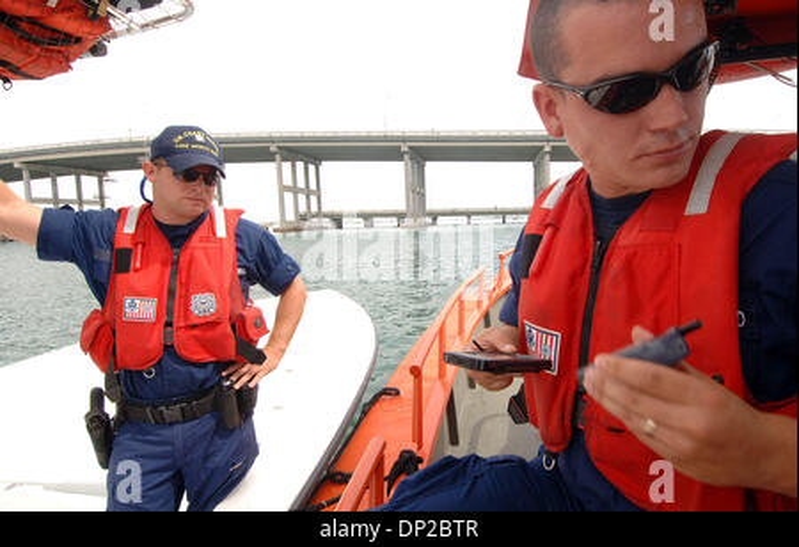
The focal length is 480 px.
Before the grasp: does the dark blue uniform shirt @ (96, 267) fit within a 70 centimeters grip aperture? yes
